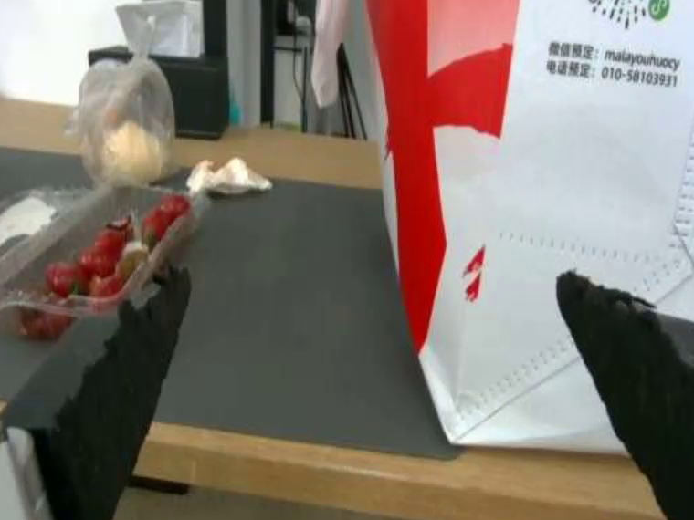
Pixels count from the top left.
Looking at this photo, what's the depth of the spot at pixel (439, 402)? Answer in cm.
25.6 cm
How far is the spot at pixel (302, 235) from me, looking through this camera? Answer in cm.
45.8 cm
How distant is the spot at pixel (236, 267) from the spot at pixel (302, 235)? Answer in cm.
8.8 cm
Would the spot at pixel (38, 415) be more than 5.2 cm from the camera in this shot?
Yes
